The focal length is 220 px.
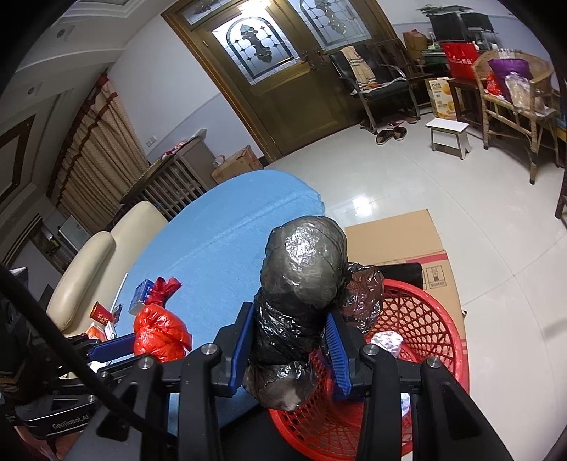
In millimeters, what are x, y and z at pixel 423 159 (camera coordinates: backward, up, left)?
(-1261, 665, -1009)

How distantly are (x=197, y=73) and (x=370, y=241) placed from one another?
273.6 cm

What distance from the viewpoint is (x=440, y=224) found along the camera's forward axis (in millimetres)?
902

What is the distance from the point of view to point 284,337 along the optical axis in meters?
0.104

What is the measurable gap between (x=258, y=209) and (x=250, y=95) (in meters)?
2.404

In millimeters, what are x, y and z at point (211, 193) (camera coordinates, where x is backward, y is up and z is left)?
(-793, 222, 293)

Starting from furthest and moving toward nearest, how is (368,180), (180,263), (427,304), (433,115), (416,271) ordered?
(433,115) > (368,180) > (180,263) > (416,271) > (427,304)

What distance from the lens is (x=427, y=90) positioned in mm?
1559

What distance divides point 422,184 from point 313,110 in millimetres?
1773

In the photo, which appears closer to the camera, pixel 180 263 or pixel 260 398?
pixel 260 398

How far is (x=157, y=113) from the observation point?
203.0 centimetres

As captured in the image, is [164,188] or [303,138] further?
[303,138]

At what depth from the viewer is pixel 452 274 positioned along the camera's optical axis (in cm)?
33.7

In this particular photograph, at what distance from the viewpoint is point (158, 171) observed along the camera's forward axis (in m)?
1.915

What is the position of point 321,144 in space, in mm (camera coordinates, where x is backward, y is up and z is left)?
(-2325, 1243, -416)

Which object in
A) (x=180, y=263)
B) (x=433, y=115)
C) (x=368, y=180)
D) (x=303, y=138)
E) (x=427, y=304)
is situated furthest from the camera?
(x=303, y=138)

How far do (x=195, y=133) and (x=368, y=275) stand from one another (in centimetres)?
290.3

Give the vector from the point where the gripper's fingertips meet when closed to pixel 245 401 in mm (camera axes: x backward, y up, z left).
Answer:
(-88, -150, 52)

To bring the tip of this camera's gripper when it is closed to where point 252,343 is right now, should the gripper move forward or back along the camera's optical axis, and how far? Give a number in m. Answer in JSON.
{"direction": "back", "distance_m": 0.023}

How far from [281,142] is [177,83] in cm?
159.1

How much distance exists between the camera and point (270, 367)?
4.06 inches

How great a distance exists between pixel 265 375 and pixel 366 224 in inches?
19.38

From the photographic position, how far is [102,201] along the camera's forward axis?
2.636 m

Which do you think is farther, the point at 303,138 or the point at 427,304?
the point at 303,138

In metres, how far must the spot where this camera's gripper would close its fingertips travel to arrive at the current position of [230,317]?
0.192

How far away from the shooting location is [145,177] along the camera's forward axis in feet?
6.293

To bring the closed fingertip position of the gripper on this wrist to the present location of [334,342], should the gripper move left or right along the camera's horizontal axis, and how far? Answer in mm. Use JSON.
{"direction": "right", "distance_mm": 22}
